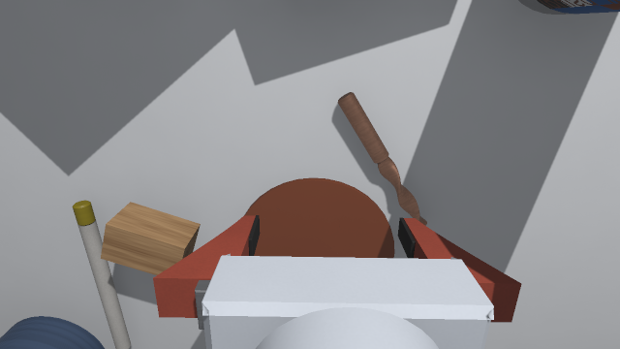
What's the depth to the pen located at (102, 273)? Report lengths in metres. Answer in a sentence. Looking through the camera, the pen located at (102, 273) is about 0.238m away.
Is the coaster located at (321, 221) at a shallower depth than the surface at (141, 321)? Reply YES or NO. YES
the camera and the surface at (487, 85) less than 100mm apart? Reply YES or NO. NO
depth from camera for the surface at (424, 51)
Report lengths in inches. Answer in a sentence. Seen from the camera, the surface at (424, 51) lies at a depth of 7.4in.
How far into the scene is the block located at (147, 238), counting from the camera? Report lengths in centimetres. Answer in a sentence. Measured from the camera, the block located at (147, 238) is 20.4cm away.
